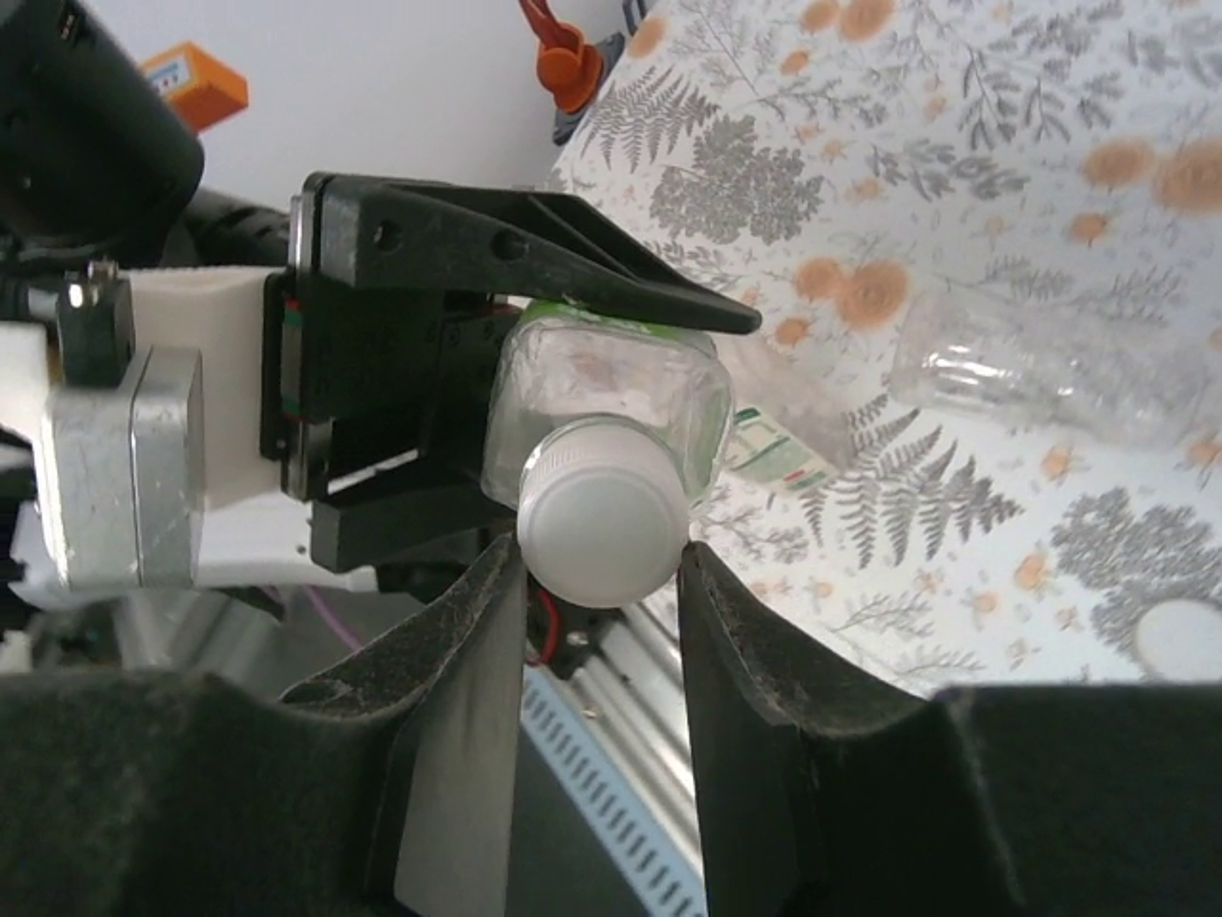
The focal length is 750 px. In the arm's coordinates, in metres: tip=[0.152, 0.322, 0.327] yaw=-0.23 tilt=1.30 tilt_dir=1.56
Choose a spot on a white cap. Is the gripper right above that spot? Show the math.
White cap: pixel (602, 512)
Spot straight below the gripper: (987, 663)
Offset right in the image ≈ 0.003 m
Offset up in the image ≈ 0.007 m
Image right, in the arm's axes = (cos(yaw), sin(yaw)) = (cos(-0.23), sin(-0.23)) = (0.974, -0.228)
Image up, in the arm's axes = (-sin(yaw), cos(yaw)) = (0.228, 0.974)
Move = offset right × image right + offset up × image up = 0.003 × (0.974, -0.228) + 0.007 × (0.228, 0.974) = (0.005, 0.006) m
New position = tip + move = (0.152, 0.322) + (0.005, 0.006) = (0.157, 0.328) m
Distance to move = √(0.005² + 0.006²) = 0.008 m
Lined up (within 0.02 m)? 0.008 < 0.02, so yes
